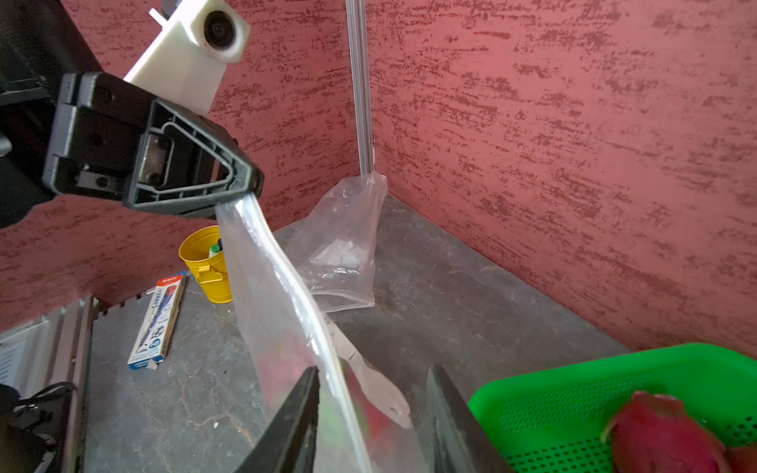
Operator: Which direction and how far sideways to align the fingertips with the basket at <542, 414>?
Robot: 8.2 inches right
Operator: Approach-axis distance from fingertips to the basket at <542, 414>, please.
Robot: 5.5 inches
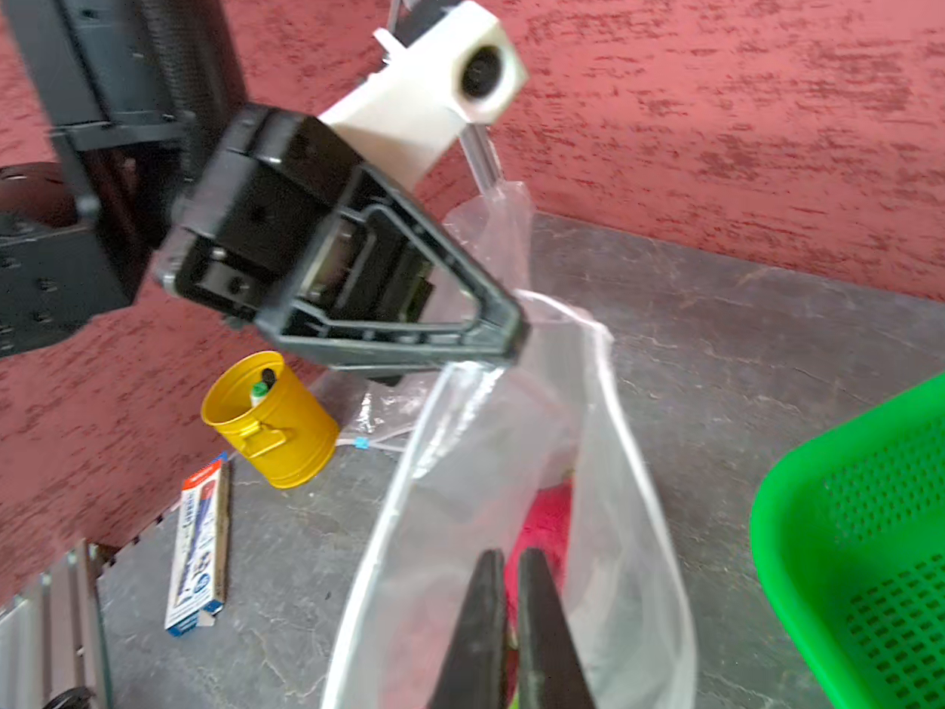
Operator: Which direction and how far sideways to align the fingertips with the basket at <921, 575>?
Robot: 10.3 inches right
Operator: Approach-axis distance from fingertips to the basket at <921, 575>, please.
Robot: 6.1 inches
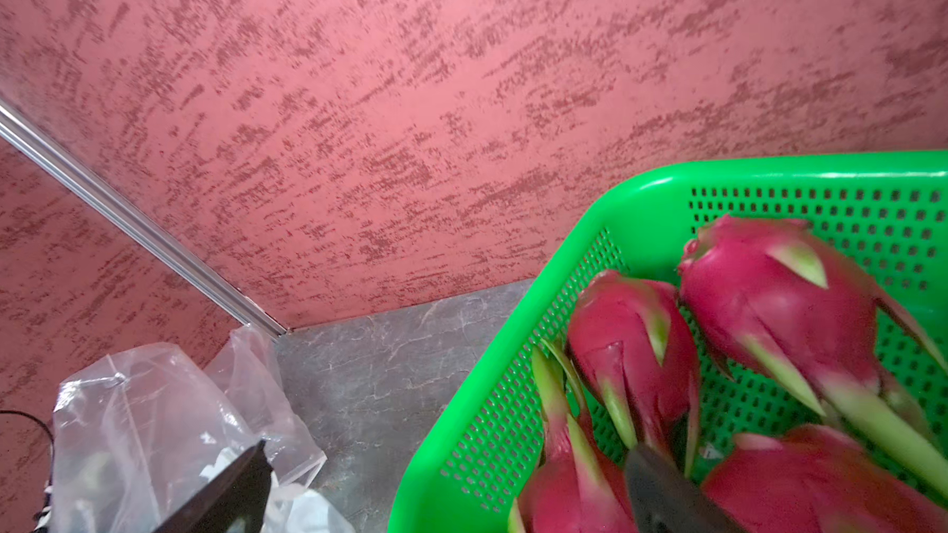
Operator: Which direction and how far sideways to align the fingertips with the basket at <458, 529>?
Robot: 0.3 inches right
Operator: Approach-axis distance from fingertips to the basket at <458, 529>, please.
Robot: 3.5 inches
